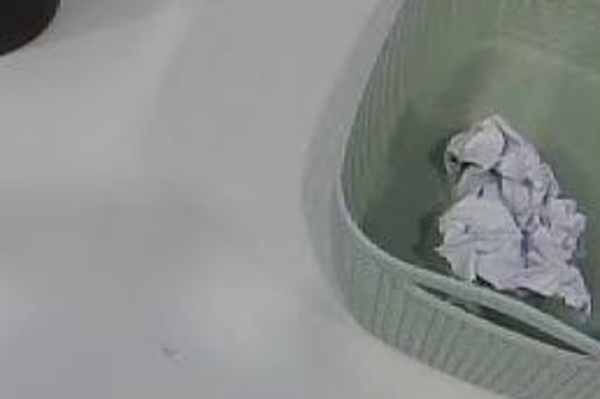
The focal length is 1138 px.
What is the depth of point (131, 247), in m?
0.465
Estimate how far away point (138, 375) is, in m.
0.440
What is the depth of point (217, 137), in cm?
49.9
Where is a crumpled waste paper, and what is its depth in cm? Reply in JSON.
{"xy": [515, 209], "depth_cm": 45.7}
